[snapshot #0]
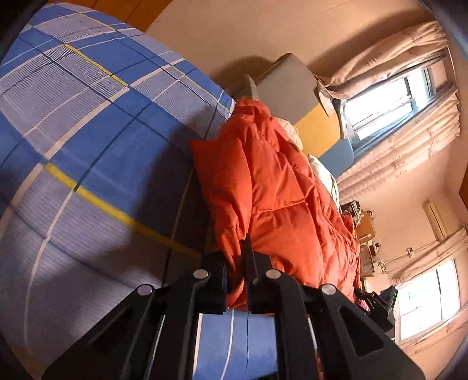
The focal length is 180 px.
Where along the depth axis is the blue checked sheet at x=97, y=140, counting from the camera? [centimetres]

Approximately 12.0 centimeters.

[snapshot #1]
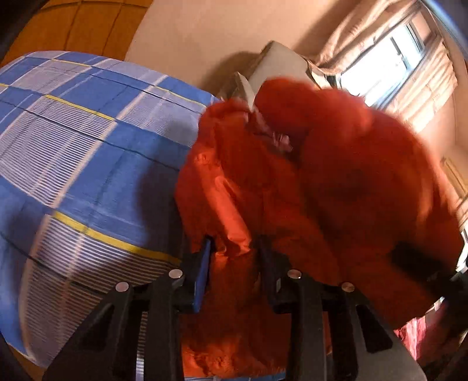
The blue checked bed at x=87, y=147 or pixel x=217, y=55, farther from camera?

Pixel x=217, y=55 is more distant.

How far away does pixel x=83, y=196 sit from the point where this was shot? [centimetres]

It's about 12.6 centimeters away.

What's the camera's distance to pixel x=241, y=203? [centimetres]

Approximately 12.5 centimeters.

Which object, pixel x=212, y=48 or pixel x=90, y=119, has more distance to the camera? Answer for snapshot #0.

I'd go with pixel x=212, y=48.

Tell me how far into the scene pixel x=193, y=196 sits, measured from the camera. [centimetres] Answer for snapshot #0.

The depth is 18.3 centimeters.

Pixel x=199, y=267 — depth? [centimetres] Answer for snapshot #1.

8.3 centimeters or so.

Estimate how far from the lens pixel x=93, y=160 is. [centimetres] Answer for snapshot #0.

Roughly 11.2 centimeters.

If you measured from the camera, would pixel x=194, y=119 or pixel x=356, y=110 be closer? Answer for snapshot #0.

Pixel x=194, y=119, I think.

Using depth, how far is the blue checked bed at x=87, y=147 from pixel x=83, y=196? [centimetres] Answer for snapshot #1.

Roughly 6.8 centimeters.

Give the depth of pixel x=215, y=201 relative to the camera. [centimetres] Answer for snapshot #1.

It's 11.9 centimeters away.

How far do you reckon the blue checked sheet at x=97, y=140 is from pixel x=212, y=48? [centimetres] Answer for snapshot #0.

The distance is about 133.5 centimeters.

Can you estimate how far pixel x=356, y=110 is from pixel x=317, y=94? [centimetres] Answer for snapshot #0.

Just about 73.1 centimeters.

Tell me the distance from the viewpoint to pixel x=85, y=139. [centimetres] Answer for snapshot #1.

Depth: 15.4 centimeters.

